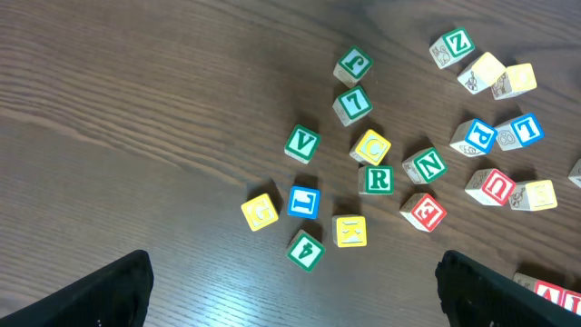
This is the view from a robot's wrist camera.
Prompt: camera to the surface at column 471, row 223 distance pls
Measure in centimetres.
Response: It's 34 centimetres away.

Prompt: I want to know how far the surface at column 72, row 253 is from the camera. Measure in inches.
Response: It's 13 inches away.

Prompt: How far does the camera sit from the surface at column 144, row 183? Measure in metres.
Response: It's roughly 0.33 metres from the lens.

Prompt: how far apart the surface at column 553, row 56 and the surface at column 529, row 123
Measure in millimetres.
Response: Around 119 millimetres.

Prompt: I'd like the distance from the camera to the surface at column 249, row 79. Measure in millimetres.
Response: Its depth is about 351 millimetres.

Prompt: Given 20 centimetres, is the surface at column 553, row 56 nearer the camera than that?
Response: no

